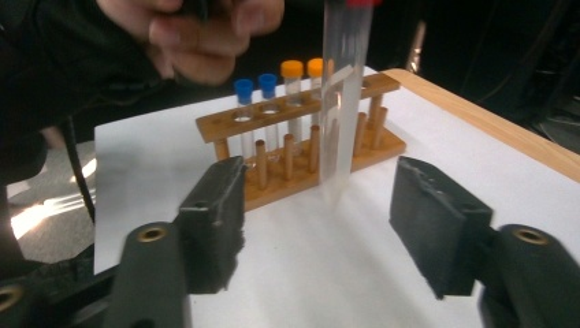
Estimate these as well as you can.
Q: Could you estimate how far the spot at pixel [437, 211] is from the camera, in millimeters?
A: 76 millimeters
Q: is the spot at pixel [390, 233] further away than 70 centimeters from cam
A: No
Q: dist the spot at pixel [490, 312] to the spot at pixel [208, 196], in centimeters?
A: 6.8 centimeters
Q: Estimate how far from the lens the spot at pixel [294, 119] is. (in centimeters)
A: 32.1 centimeters
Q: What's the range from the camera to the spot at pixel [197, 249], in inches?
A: 2.7 inches
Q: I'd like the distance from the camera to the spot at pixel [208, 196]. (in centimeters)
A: 7.2 centimeters
